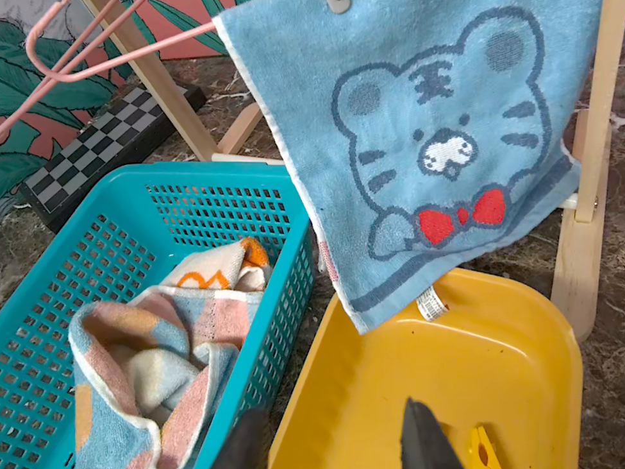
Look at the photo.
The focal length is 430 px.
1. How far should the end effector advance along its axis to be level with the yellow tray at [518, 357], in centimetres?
15.7
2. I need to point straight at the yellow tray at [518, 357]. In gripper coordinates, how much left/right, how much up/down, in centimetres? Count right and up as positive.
+13.2, -15.1
